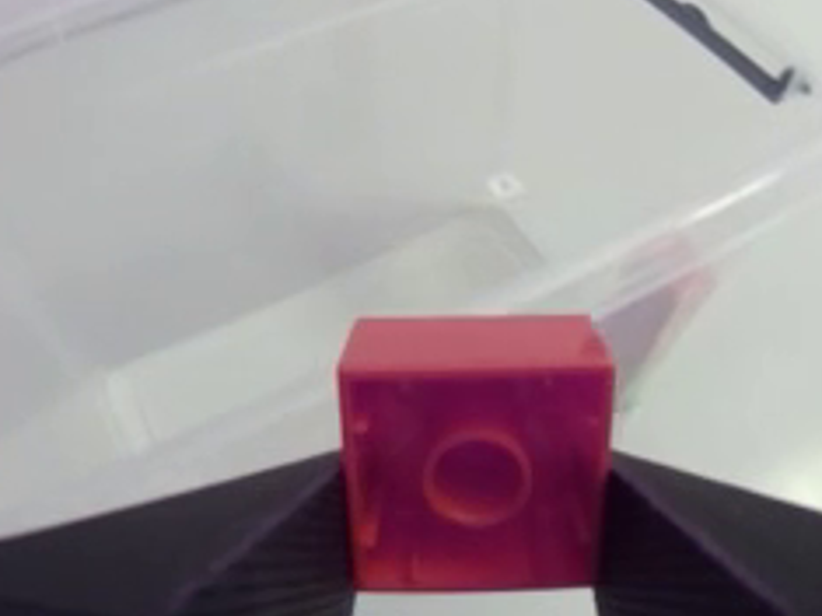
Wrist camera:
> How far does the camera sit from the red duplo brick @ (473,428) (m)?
0.092 meters or so.
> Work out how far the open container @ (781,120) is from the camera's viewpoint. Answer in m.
Its depth is about 0.250 meters.
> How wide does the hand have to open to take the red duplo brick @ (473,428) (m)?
0.032 meters or so.
